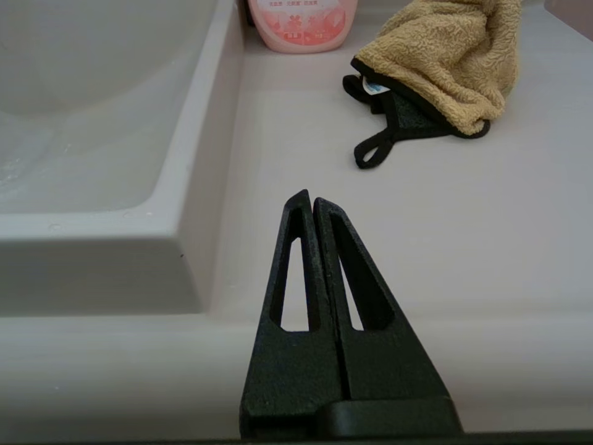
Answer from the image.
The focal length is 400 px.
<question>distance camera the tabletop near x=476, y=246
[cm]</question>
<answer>23.9</answer>
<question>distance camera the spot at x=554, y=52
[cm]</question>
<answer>41.4</answer>
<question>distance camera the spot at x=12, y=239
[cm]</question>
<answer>16.6</answer>
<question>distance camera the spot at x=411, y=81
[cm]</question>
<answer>31.2</answer>
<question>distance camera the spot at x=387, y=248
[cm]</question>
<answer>23.8</answer>
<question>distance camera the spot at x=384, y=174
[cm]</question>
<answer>28.4</answer>
